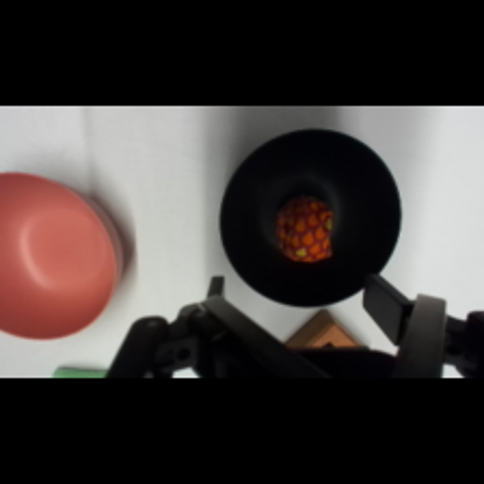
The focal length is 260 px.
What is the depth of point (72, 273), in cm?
32.6
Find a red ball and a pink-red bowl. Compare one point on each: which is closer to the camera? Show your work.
Red ball: pixel (305, 227), depth: about 28.1 cm
Pink-red bowl: pixel (48, 264), depth: about 32.3 cm
Depths: 28.1 < 32.3
Answer: red ball
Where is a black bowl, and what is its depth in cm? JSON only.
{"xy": [251, 189], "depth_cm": 29.6}
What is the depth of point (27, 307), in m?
0.303
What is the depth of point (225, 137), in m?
0.301
